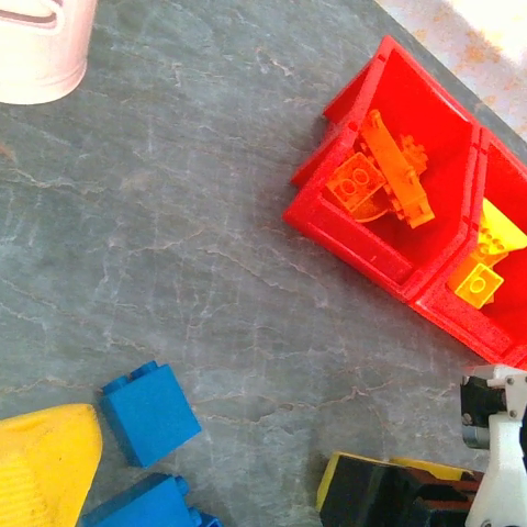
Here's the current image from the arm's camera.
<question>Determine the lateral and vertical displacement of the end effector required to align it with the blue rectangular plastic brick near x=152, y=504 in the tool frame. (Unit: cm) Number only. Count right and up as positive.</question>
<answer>-7.0, -11.1</answer>
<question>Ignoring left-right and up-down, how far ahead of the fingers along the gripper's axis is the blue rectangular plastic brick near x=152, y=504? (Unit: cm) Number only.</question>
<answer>5.7</answer>
